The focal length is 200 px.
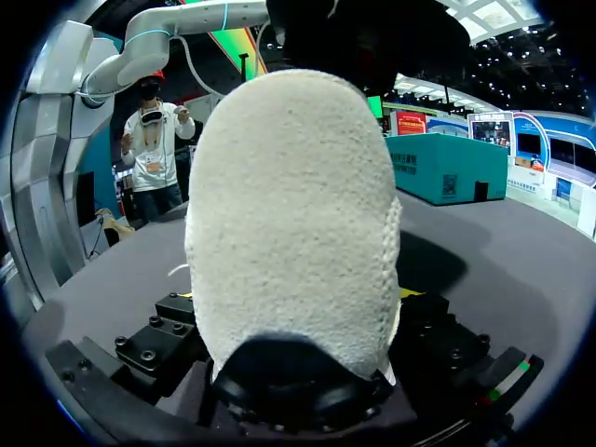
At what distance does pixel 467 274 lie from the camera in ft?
0.426

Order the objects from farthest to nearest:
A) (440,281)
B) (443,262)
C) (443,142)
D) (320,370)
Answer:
(443,142) → (443,262) → (440,281) → (320,370)

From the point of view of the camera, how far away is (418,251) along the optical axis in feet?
0.606

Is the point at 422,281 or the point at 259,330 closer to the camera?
the point at 259,330

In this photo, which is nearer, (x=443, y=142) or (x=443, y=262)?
(x=443, y=262)

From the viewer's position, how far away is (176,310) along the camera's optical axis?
6.4 cm

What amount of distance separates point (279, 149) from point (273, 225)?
19mm

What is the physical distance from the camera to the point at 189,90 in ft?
13.053

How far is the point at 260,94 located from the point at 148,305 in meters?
0.186

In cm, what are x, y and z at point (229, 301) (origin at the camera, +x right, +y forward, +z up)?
(-1.9, 4.7, -2.3)

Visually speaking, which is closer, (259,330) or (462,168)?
(259,330)

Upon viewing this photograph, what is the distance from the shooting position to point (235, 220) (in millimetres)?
47

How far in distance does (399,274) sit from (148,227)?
45.1cm

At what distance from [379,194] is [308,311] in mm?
36

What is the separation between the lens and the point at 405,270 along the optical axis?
16.0cm

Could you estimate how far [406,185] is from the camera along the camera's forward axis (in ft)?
1.407

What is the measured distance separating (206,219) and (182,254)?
21.8 centimetres

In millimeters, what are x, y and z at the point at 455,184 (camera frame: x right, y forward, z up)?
(306, 304, 58)

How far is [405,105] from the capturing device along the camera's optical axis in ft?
16.904

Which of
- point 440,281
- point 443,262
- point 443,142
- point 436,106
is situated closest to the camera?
point 440,281

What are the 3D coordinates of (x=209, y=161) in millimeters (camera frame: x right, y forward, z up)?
(-26, 49, 14)

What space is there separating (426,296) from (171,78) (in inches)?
240.18

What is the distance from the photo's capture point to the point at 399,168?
45.7 cm
